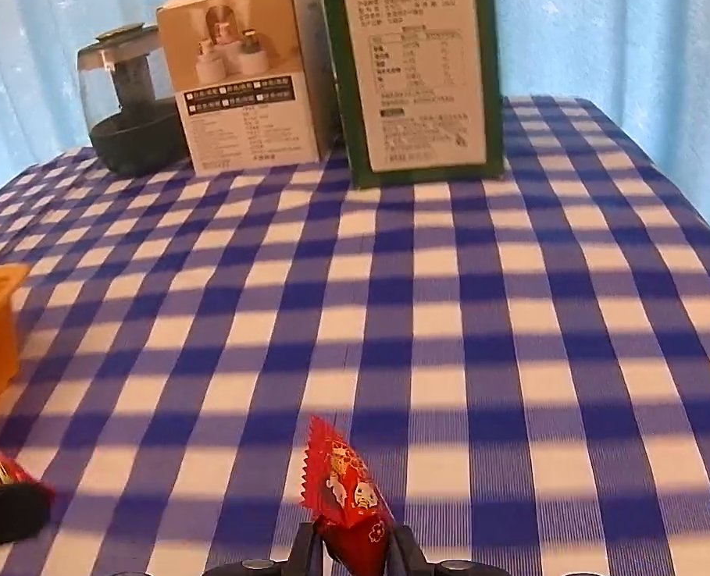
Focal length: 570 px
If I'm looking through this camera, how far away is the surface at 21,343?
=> The surface at 21,343 appears at a camera distance of 38.1cm.
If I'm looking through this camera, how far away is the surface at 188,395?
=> The surface at 188,395 appears at a camera distance of 30.9cm.
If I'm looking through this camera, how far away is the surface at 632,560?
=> The surface at 632,560 appears at a camera distance of 19.3cm.
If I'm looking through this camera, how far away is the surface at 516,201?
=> The surface at 516,201 appears at a camera distance of 43.2cm.
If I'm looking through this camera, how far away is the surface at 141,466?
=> The surface at 141,466 appears at a camera distance of 27.0cm.
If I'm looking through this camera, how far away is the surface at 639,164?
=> The surface at 639,164 appears at a camera distance of 47.5cm.
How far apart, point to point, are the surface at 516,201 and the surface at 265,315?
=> The segment joining the surface at 516,201 and the surface at 265,315 has a length of 21.0cm.
